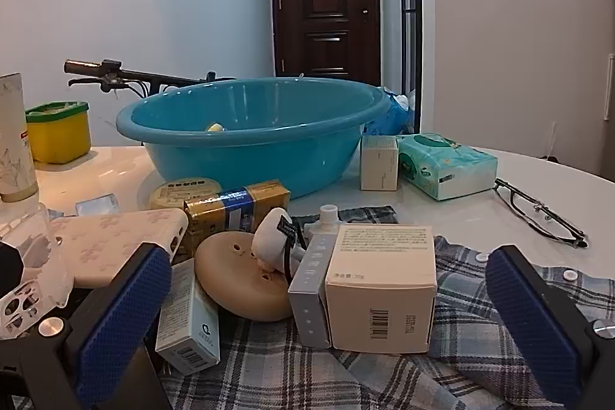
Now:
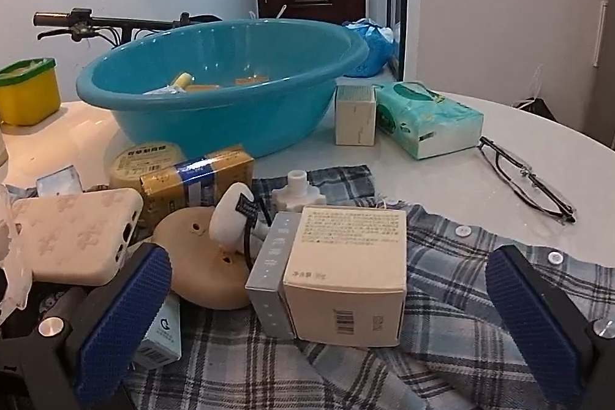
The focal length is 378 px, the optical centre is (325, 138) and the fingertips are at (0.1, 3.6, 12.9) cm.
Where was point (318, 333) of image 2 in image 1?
[352, 340]
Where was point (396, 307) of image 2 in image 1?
[427, 310]
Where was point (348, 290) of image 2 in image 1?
[385, 287]
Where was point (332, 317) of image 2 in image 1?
[369, 318]
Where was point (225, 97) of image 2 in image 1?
[261, 136]
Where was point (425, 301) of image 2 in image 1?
[451, 312]
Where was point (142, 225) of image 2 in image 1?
[183, 242]
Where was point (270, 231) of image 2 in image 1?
[307, 252]
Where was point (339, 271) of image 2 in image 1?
[376, 273]
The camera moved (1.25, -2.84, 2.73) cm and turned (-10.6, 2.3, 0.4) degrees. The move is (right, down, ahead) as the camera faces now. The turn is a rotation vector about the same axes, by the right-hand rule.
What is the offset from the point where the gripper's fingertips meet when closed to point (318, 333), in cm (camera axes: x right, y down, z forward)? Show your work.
In image 1: (352, 340)
Lens distortion: large, but it mostly cancels out here
Corrected for the turn = (352, 340) rotated by (10.6, -2.3, -0.4) degrees = (336, 257)
Shift in y = 257 − 333 = -76 px
Pixels from centre = 257 − 138 = 119 px
Depth = (focal length × move down − pixels from centre × move ahead) ÷ shift = (378 × (-2.84) − 119 × 2.73) ÷ (-76) = (-1073.52 − 324.87) ÷ (-76) = -1398.39 ÷ (-76) = 18.4 cm
Right of the camera ≈ -0.4 cm
Down from the camera ≈ 10.5 cm
From the fingertips = (right, down, depth) − fingertips = (-0.4, 10.5, 18.4) − (0.1, 3.6, 12.9) = (-0.5, 6.9, 5.5) cm
Would closing now pinch that exact spot? no
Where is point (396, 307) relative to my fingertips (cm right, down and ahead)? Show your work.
In image 1: (427, 310)
Lens distortion: large, but it mostly cancels out here
Corrected for the turn = (427, 310) rotated by (10.6, -2.3, -0.4) degrees = (406, 230)
Shift in y = 230 − 307 = -77 px
Pixels from centre = 230 − 138 = 92 px
Depth = (focal length × move down − pixels from centre × move ahead) ÷ shift = (378 × (-2.84) − 92 × 2.73) ÷ (-77) = (-1073.52 − 251.16) ÷ (-77) = -1324.68 ÷ (-77) = 17.2 cm
Right of the camera ≈ 3.5 cm
Down from the camera ≈ 8.4 cm
From the fingertips = (right, down, depth) − fingertips = (3.5, 8.4, 17.2) − (0.1, 3.6, 12.9) = (3.4, 4.8, 4.3) cm
Would closing now pinch that exact spot? no
